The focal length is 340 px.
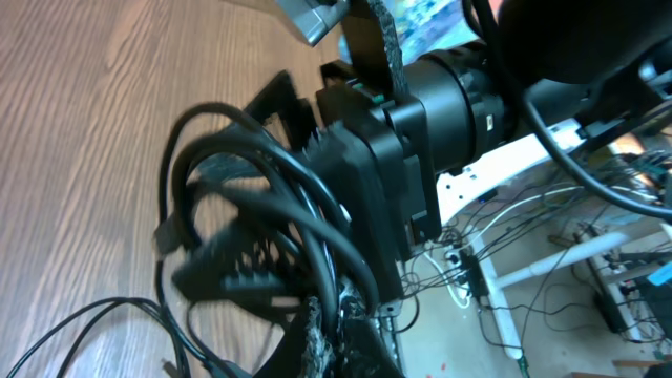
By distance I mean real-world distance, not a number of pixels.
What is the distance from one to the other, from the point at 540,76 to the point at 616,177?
126.4 centimetres

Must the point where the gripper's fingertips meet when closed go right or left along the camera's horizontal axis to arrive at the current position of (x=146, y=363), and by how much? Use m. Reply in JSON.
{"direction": "left", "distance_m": 0.206}

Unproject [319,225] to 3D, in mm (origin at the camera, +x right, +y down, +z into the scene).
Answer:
(-5, 11, 101)

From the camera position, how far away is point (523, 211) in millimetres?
1407

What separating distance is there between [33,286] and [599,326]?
2.49 meters

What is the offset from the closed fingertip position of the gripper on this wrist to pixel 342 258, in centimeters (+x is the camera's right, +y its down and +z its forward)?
(0.3, -1.2, 0.9)

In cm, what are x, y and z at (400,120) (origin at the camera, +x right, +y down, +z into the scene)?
(2.3, -2.5, 12.5)

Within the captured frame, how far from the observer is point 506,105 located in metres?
0.16

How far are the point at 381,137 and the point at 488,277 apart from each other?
71.04 inches

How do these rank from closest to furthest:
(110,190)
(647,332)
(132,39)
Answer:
(110,190), (132,39), (647,332)

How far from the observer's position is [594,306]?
6.548ft

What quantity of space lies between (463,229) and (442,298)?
41.0cm

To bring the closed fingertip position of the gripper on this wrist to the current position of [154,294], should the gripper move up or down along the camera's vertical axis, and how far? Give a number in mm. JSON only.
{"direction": "down", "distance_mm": 91}

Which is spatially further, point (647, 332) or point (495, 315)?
point (647, 332)

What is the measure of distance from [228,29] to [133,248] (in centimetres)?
46.9

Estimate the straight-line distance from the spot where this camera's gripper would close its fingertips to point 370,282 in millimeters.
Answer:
16

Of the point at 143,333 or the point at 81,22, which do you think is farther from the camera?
the point at 81,22

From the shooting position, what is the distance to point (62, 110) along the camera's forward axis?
469 mm

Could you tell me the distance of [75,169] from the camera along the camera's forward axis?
437 mm

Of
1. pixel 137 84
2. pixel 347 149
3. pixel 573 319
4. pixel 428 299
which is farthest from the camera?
pixel 573 319

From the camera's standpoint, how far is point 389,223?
11.9 centimetres

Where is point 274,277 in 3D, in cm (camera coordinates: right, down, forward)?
(-2.2, 3.1, 12.1)

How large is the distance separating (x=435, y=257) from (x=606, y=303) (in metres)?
1.27

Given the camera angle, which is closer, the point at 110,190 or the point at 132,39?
the point at 110,190

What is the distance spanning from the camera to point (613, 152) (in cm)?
113.4

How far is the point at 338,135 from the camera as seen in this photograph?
4.53 inches

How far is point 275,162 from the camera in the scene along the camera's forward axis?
0.11 meters
